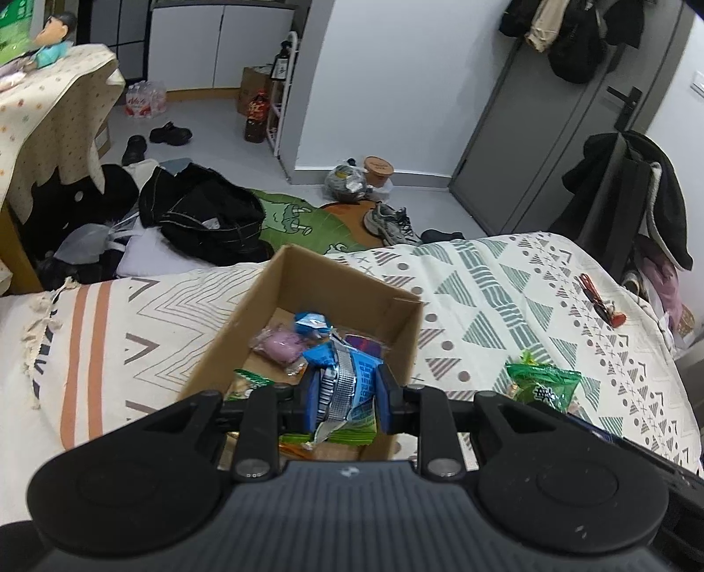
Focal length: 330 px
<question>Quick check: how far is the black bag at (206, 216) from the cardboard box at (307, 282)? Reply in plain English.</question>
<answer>That's roughly 59.2 centimeters.</answer>
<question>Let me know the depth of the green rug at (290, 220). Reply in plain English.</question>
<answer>Its depth is about 119.1 centimeters.</answer>
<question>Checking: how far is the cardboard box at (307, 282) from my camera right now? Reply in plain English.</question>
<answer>Maybe 34.5 centimeters.</answer>
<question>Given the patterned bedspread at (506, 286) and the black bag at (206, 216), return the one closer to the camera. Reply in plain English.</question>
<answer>The nearer one is the patterned bedspread.</answer>
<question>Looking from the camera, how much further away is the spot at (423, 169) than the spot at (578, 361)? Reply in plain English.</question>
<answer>Roughly 114.6 centimeters farther from the camera.</answer>
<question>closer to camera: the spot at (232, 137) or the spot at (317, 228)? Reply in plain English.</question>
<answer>Looks like the spot at (317, 228).</answer>
